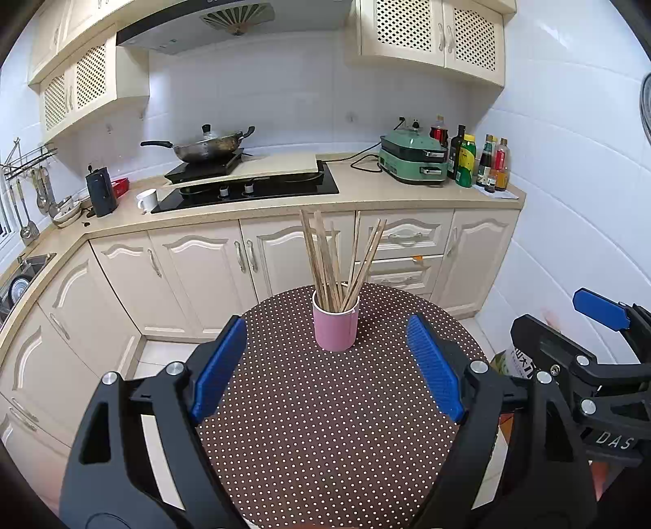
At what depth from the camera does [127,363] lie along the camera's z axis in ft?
3.052

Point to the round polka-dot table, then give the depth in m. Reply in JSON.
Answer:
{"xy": [325, 427], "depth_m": 0.322}

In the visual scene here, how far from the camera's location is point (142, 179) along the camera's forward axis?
1183mm

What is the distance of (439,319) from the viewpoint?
0.502m

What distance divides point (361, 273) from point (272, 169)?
65.0 cm

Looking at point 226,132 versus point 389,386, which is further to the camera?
point 226,132

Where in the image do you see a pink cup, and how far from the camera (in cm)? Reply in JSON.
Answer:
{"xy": [335, 326], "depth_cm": 40.6}

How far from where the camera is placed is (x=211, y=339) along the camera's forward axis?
118.0 cm

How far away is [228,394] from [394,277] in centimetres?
83.6

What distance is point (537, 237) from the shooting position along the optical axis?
0.817m

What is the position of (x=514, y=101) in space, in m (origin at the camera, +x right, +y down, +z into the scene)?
(0.892, -0.712, 0.774)

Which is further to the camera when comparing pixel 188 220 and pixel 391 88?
pixel 391 88

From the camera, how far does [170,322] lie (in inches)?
42.96

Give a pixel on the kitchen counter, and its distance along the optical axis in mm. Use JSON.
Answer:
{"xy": [365, 195], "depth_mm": 867}

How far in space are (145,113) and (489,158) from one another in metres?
1.814

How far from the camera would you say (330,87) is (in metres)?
1.075

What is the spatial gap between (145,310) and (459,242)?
155.4 centimetres

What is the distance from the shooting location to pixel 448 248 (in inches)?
39.08

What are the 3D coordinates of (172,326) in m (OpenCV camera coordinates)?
(-0.817, 0.400, 1.108)

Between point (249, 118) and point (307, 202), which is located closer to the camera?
point (307, 202)
